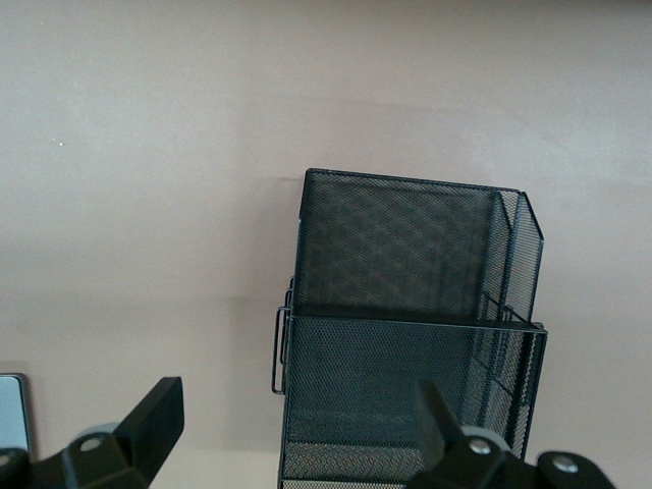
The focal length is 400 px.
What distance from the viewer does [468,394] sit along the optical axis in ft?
1.754

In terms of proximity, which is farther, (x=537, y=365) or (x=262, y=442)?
(x=262, y=442)

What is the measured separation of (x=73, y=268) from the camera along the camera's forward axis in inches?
19.41

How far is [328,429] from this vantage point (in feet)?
1.762

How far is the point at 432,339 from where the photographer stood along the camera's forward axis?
0.527 metres

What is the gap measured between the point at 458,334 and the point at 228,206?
0.345 metres

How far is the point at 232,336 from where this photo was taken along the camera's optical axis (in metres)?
0.517

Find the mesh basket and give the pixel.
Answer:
(408, 346)

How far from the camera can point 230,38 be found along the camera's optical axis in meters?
0.461

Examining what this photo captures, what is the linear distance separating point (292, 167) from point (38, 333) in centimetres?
39.2

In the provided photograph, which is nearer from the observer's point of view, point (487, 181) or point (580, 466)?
point (580, 466)

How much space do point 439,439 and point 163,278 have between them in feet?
1.493

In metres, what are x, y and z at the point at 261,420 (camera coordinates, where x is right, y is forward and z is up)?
(-0.092, 0.537, -0.238)

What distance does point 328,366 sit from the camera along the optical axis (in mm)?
525

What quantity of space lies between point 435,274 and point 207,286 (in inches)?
11.63

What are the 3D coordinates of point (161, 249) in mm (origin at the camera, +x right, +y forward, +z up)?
(-210, 495, -4)

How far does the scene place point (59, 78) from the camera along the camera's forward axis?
459 mm

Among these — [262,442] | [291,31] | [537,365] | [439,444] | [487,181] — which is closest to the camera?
[439,444]
